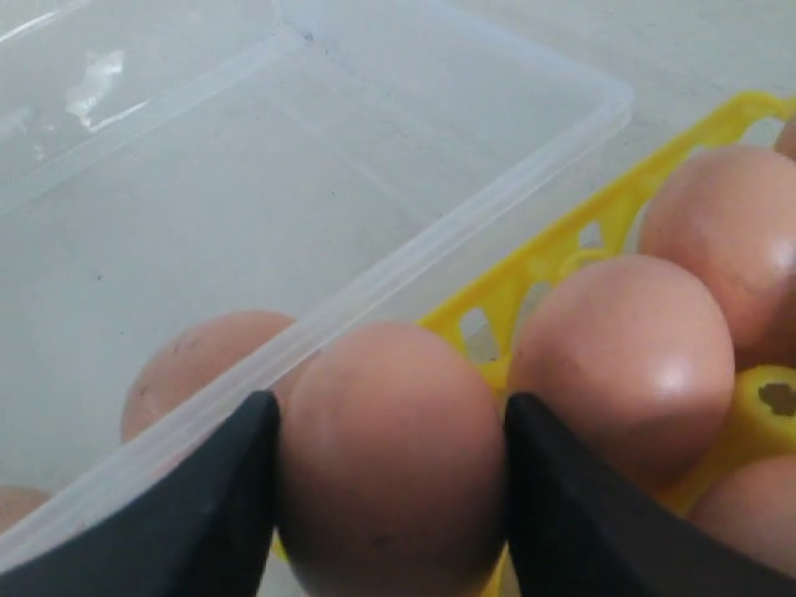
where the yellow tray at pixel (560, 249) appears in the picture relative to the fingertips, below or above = Above.
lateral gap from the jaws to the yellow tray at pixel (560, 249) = Right: 5.1 cm.
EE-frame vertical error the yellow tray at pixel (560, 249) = Up: 2.2 cm.
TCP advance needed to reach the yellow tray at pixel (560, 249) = 6.5 cm.
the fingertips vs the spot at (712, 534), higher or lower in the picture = Higher.
